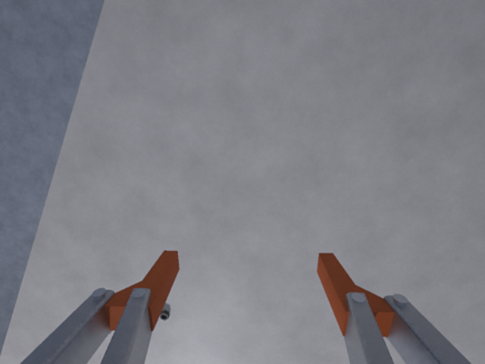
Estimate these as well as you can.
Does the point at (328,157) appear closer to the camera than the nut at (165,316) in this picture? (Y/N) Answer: Y
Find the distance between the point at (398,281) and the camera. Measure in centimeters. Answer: 34.7 cm
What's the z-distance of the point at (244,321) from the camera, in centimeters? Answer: 38.1 cm
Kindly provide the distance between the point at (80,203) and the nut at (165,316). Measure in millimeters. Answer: 211 mm
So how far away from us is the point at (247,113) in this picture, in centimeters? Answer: 28.7 cm
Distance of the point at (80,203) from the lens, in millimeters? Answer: 332 mm
